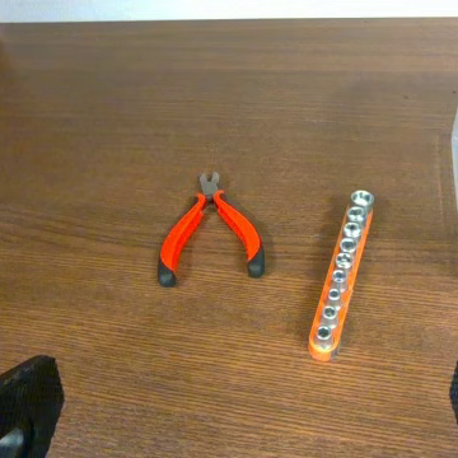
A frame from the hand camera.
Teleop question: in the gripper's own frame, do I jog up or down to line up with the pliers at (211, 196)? down
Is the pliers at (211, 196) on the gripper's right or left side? left
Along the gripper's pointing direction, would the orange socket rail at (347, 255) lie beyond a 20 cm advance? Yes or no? No
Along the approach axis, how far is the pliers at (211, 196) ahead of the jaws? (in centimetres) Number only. 22.9
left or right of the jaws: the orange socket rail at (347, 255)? right
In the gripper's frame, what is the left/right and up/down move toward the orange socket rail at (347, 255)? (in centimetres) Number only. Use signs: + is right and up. [5.7, -5.9]
